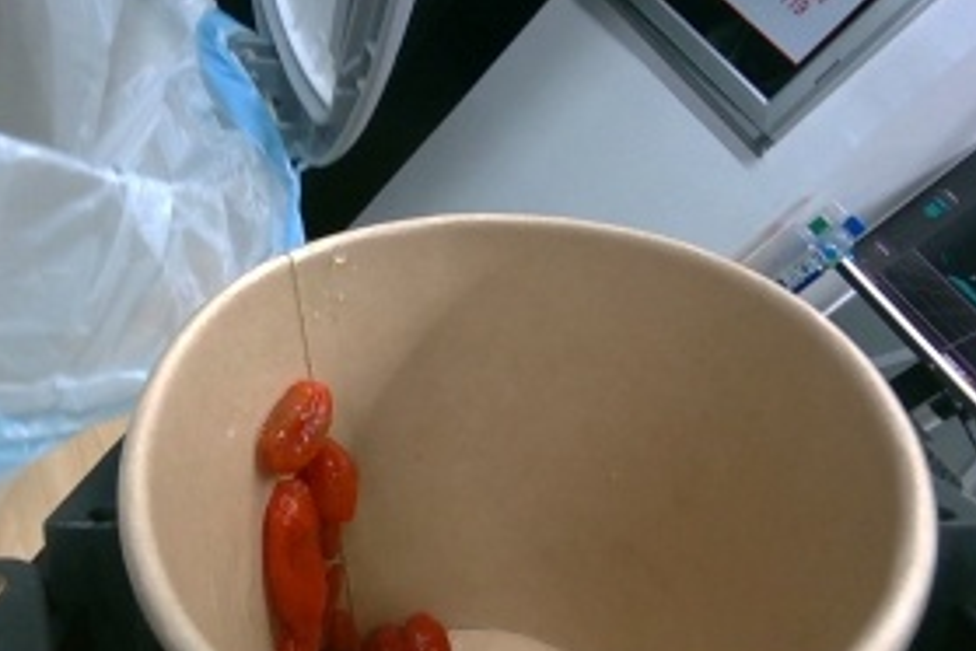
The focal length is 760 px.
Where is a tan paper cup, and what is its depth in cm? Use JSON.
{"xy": [645, 505], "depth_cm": 11.3}
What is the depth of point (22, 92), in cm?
30.2
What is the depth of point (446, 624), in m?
0.144
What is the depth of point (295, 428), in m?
0.097
